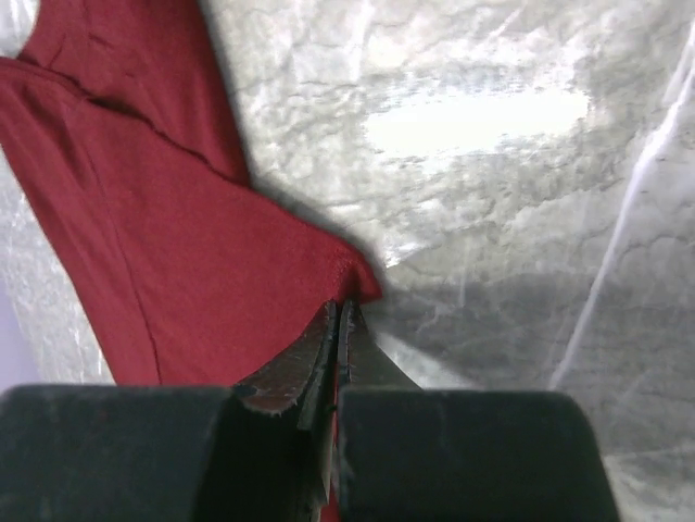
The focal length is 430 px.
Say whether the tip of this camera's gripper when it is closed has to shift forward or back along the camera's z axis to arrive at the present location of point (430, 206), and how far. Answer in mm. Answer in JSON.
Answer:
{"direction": "back", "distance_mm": 28}

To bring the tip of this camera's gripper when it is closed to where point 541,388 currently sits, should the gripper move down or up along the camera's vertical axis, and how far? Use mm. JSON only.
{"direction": "down", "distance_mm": 17}

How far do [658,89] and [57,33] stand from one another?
27.4 cm

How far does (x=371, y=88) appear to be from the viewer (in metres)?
0.12

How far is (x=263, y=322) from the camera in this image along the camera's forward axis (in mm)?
190

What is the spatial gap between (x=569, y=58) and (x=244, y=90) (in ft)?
0.36

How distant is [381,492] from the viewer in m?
0.03

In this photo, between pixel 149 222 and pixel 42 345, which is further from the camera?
pixel 42 345

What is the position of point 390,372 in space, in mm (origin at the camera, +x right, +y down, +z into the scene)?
(7, 23, 86)

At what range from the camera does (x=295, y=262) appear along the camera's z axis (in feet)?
0.54

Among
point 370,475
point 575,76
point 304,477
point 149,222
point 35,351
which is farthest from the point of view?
point 35,351

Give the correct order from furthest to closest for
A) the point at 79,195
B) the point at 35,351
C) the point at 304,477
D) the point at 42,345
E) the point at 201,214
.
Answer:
the point at 35,351 → the point at 42,345 → the point at 79,195 → the point at 201,214 → the point at 304,477

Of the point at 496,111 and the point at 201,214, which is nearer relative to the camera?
the point at 496,111

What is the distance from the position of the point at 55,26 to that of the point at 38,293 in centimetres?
34.9

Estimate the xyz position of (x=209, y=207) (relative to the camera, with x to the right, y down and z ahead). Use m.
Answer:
(-0.063, -0.022, 0.183)

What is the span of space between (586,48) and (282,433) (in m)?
0.09

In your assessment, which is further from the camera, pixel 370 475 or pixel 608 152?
pixel 608 152

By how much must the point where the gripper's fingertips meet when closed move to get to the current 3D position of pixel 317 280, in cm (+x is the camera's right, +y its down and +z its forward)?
(-0.9, -1.1, 0.9)

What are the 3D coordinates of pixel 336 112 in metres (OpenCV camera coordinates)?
(-0.006, -0.045, 0.132)

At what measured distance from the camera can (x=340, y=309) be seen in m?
0.14

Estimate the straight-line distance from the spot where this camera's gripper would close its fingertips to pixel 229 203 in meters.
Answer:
0.07

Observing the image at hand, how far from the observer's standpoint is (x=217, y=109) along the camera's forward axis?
0.16 meters

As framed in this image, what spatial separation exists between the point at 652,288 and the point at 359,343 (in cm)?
6.6

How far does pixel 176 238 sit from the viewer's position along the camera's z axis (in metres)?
0.21

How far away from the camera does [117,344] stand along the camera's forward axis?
1.020 feet

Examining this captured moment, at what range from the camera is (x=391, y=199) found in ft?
0.42

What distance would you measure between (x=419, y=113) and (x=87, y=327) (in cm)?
39.3
